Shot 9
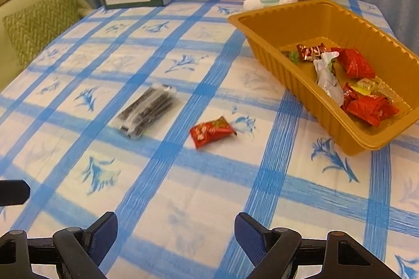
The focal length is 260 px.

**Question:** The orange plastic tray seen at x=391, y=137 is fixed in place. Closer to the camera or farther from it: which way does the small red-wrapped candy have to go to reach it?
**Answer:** closer

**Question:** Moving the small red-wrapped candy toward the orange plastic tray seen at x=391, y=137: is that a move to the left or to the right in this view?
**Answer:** right

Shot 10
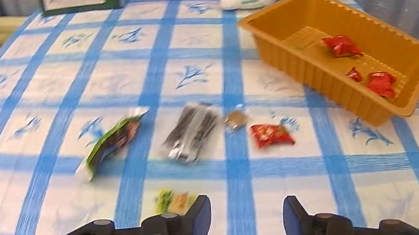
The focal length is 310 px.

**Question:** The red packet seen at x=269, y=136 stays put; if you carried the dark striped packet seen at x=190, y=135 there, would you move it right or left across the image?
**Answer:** right

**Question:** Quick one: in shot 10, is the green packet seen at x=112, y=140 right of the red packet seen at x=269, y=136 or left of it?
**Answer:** left

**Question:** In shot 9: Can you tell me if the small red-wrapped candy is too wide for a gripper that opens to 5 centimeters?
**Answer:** no

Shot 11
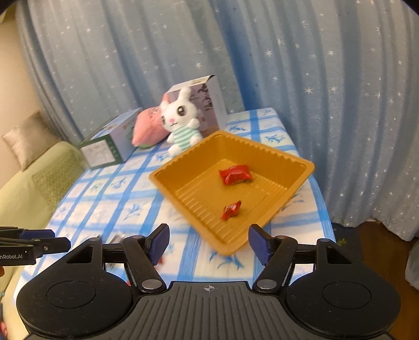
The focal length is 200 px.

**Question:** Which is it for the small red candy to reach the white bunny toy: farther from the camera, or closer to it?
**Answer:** farther

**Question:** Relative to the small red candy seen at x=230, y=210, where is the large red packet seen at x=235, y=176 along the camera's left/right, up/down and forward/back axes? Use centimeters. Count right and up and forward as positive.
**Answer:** [1.7, 6.2, 5.8]

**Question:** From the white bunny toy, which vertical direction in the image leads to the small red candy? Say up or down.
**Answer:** down

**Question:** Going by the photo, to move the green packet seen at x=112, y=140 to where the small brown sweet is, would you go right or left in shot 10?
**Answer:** right

